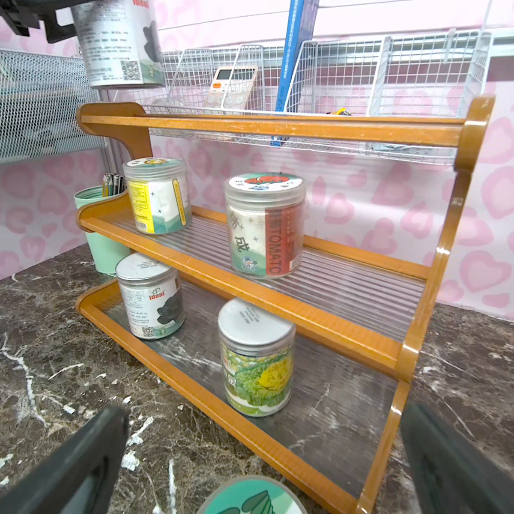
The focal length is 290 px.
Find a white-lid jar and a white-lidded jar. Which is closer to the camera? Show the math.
White-lid jar: pixel (156, 175), depth ≈ 37.7 cm
White-lidded jar: pixel (256, 336), depth ≈ 28.7 cm
Depths: 28.7 < 37.7
Closer: white-lidded jar
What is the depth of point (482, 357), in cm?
41.1
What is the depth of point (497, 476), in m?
0.06
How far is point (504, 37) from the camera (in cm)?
36.6
